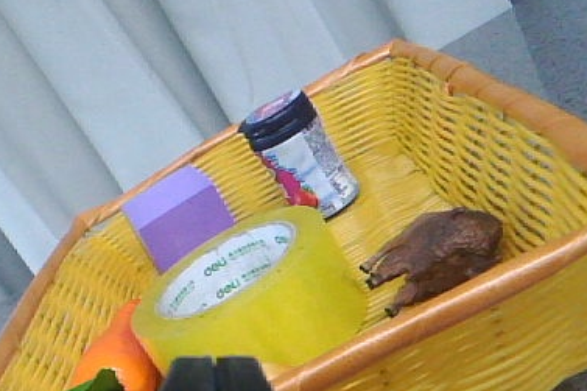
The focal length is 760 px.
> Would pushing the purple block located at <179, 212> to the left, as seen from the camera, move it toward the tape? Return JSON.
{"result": "no"}
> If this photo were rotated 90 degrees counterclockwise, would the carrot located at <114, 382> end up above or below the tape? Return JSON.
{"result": "below"}
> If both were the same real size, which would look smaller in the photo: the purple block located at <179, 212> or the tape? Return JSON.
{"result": "the purple block"}
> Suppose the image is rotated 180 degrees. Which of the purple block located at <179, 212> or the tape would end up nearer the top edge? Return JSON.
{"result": "the tape"}
